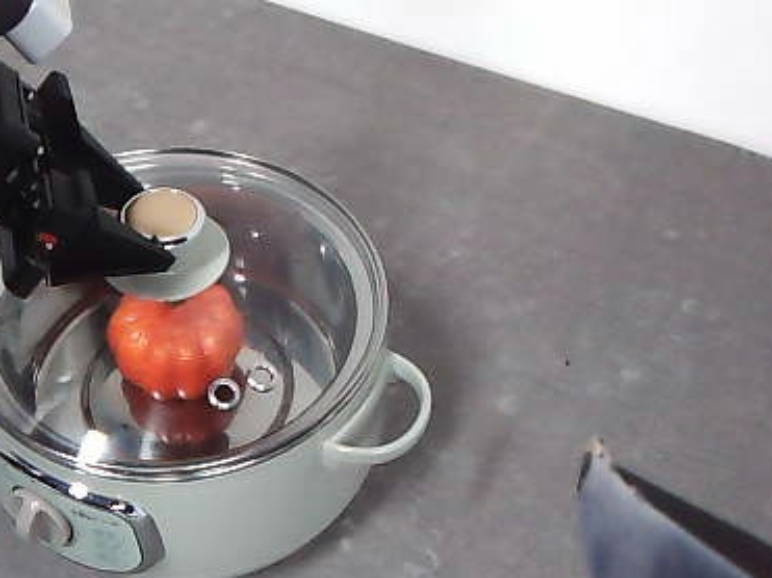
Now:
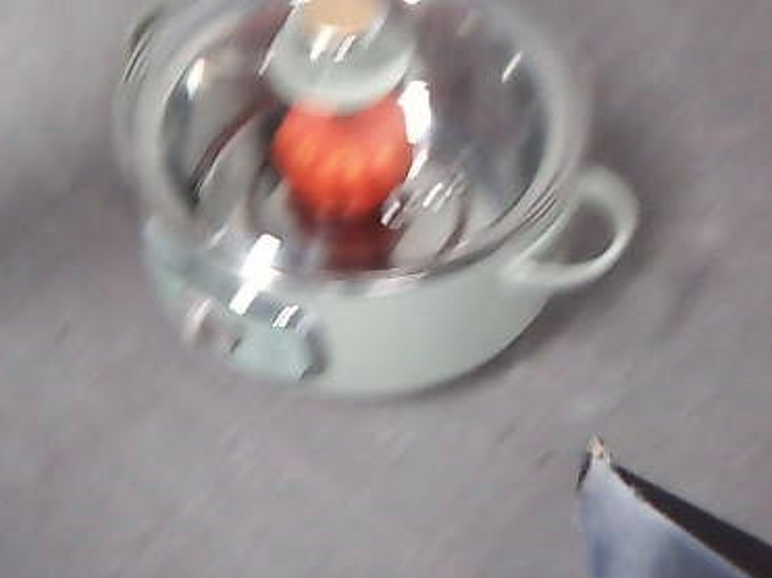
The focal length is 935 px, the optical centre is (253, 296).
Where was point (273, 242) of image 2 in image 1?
[107, 431]
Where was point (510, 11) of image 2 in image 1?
[314, 211]
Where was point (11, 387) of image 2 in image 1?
out of view
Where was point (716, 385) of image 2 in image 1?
[526, 545]
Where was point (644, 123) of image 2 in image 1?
[444, 301]
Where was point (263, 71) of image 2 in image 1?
hidden
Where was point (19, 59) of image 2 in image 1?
out of view
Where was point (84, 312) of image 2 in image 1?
out of view
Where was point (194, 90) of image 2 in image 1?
hidden
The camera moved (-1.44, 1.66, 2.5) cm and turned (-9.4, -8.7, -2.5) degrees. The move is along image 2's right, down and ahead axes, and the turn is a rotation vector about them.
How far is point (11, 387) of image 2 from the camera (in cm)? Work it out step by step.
Match in image 1: out of view, so can't triangulate
Estimated depth ≈ 58.2 cm
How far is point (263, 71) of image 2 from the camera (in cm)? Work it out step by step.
Match in image 1: hidden, so can't triangulate
Estimated depth ≈ 56.9 cm
